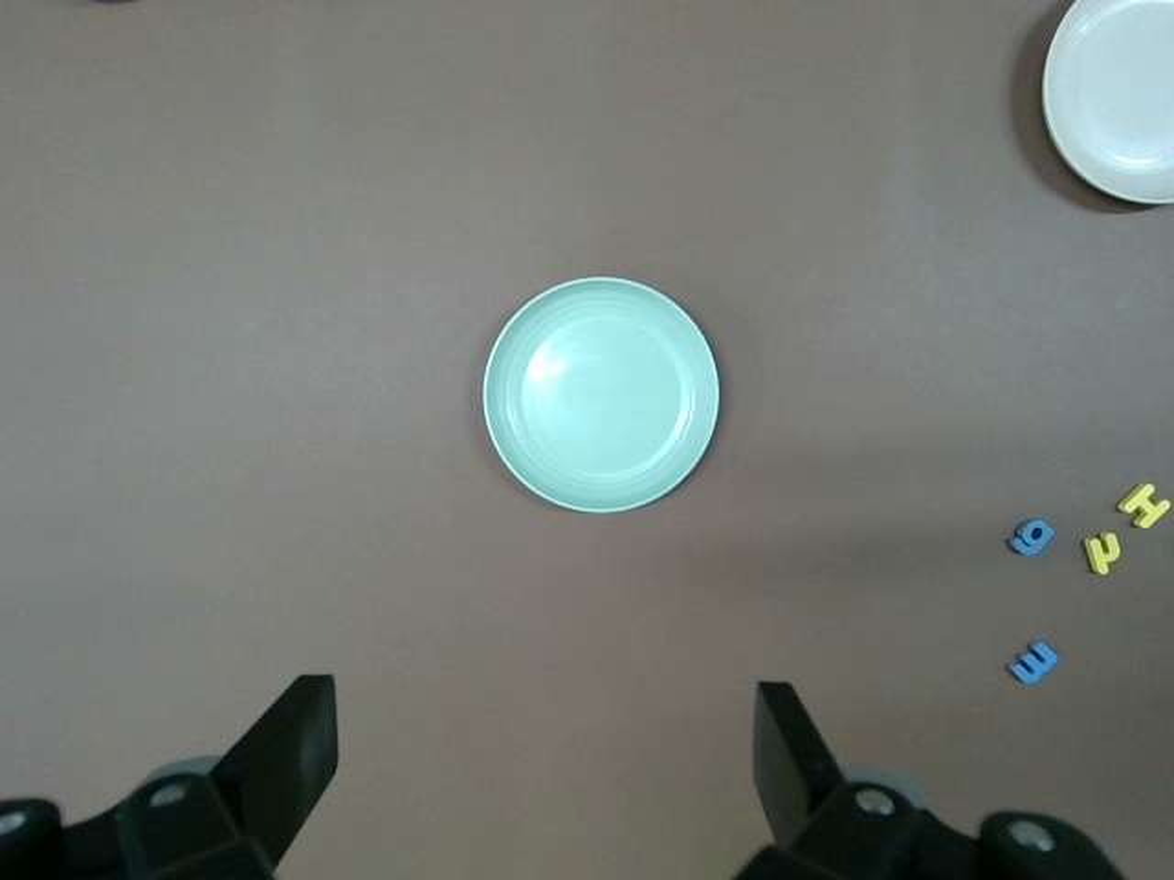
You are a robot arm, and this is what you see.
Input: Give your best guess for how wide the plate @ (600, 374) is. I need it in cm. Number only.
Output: 19.9
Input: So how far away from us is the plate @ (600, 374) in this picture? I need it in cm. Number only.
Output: 62.2
